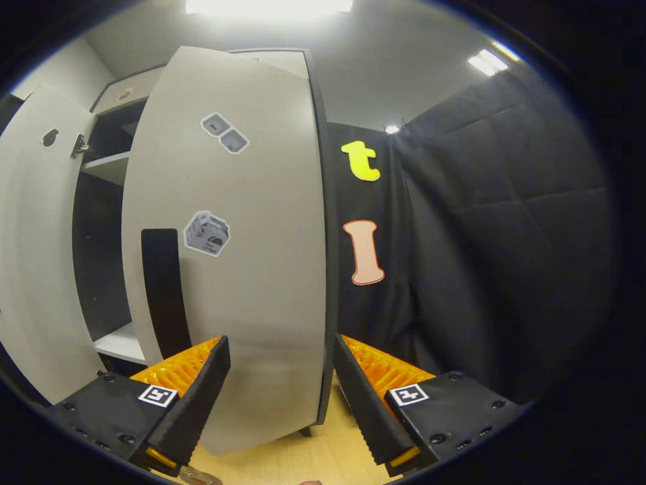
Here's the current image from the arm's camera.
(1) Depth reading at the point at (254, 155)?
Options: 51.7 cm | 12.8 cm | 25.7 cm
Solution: 25.7 cm
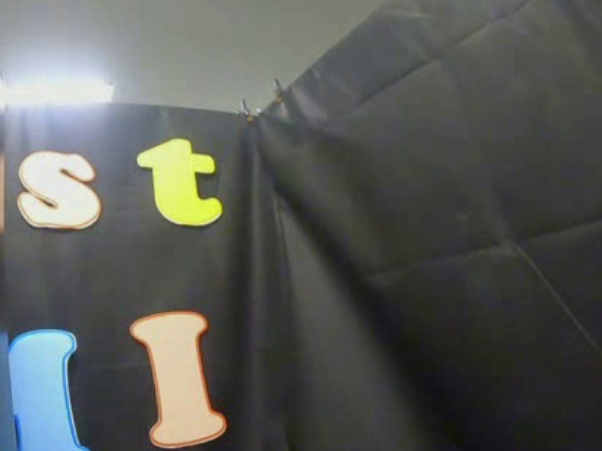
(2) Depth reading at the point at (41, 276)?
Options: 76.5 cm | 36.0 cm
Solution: 76.5 cm
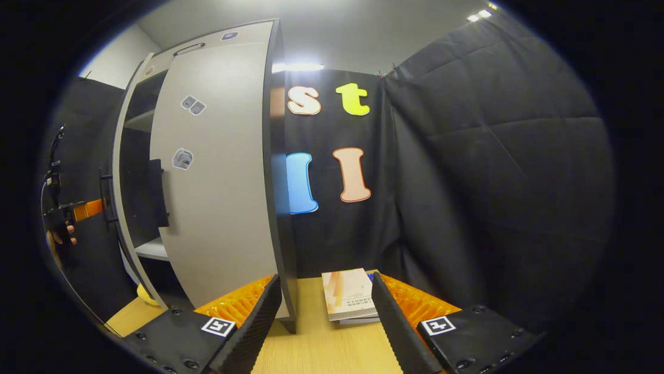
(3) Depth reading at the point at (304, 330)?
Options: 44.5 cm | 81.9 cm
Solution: 44.5 cm
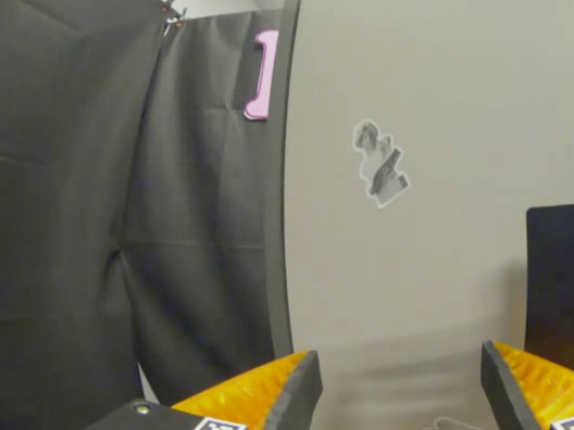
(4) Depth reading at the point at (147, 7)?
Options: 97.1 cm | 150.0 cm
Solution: 97.1 cm
